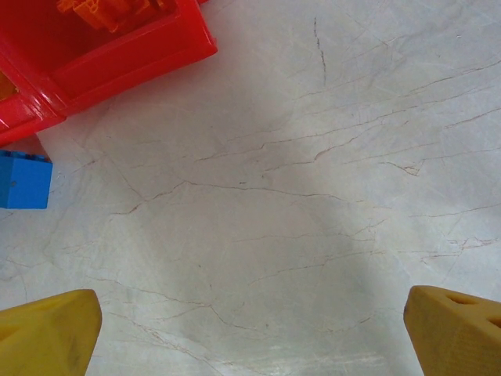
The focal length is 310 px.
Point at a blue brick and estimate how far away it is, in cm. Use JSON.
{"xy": [25, 172], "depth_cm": 23.4}
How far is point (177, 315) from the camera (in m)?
0.21
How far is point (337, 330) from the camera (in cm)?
18.2
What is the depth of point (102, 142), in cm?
24.1
